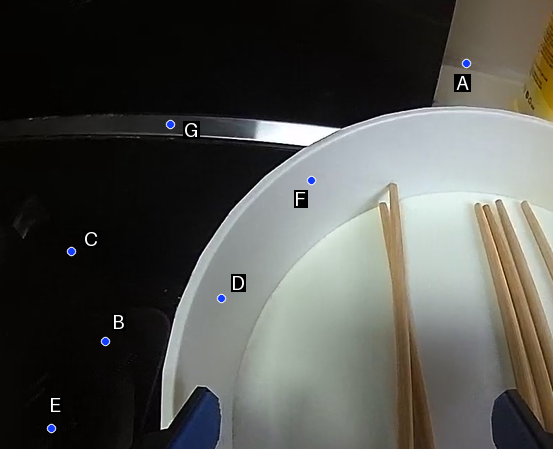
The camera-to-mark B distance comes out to 18.2 centimetres.
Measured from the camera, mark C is 21.7 centimetres away.
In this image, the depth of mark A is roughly 30.2 centimetres.
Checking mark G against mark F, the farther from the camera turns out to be mark G.
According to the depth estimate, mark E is 13.2 centimetres from the camera.
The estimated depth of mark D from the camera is 16.1 centimetres.
